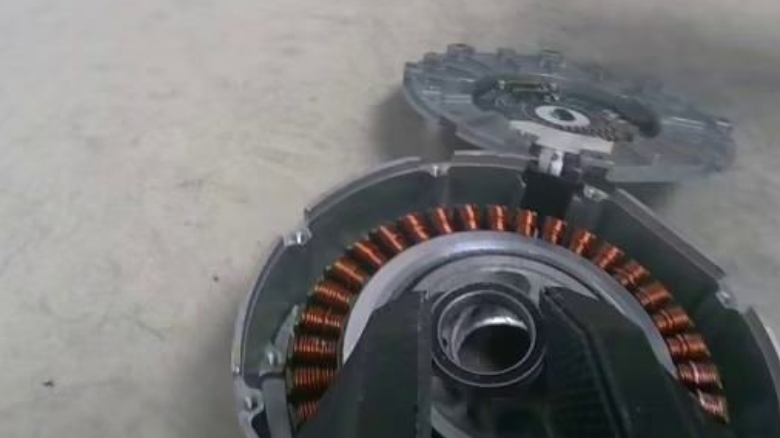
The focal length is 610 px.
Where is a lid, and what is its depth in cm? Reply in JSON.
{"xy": [580, 117], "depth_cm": 15.9}
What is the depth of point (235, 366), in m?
0.098
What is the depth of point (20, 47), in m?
0.186
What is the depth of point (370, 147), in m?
0.173
